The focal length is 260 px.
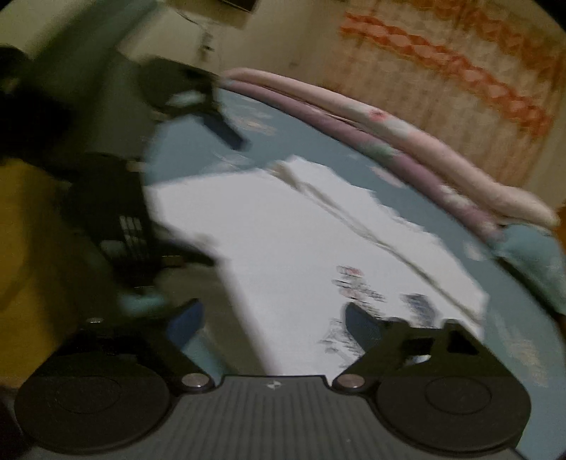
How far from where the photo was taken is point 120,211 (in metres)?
0.129

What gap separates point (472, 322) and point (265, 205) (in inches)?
14.48

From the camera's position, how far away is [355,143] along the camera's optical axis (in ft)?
3.249

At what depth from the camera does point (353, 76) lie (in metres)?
2.174

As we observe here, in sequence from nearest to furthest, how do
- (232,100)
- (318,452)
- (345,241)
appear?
1. (318,452)
2. (345,241)
3. (232,100)

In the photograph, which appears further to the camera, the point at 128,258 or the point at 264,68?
the point at 264,68

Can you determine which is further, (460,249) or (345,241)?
(460,249)

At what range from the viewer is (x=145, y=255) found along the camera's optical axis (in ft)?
0.472

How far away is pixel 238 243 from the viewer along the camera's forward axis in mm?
279

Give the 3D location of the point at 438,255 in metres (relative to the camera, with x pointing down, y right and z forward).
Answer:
(0.028, 0.325, 0.442)

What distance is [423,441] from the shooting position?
0.031m

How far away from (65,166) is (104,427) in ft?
0.410

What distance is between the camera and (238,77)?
1323 mm

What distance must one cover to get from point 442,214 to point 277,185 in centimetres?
66.5

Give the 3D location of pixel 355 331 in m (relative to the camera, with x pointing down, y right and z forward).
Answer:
(0.050, 0.045, 0.134)

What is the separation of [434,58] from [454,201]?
194.4cm

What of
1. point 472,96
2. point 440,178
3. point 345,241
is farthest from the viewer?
point 472,96

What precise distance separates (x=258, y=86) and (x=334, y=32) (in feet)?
5.776

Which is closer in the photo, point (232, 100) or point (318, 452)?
point (318, 452)

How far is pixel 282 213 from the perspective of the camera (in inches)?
14.25

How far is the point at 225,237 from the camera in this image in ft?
0.916

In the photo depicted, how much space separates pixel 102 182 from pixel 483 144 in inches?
104.38

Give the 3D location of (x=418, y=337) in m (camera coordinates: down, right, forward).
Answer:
(0.033, 0.049, 0.075)
